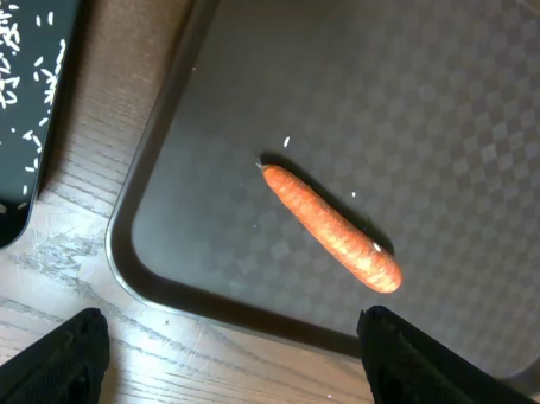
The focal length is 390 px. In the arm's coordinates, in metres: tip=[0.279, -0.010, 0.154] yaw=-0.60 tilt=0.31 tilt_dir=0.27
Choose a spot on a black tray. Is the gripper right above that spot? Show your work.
Black tray: at (26, 179)
Spot straight below the gripper: (178, 190)
Gap right in the image ≈ -0.092 m
Gap up in the image ≈ 0.009 m
Image right, in the arm's axes = (cos(yaw), sin(yaw)) = (cos(-0.60), sin(-0.60)) = (0.825, -0.565)
Image up, in the arm's axes = (-sin(yaw), cos(yaw)) = (0.565, 0.825)
Move = gap right * image right + gap up * image up = -0.092 * (0.825, -0.565) + 0.009 * (0.565, 0.825) = (-0.071, 0.059) m
Goal = tip + move = (0.279, -0.010) + (-0.071, 0.059) = (0.208, 0.049) m
Length of the move = sqrt((-0.071)^2 + 0.059^2) = 0.092 m
Lined up (within 0.02 m)? 0.092 >= 0.02, so no
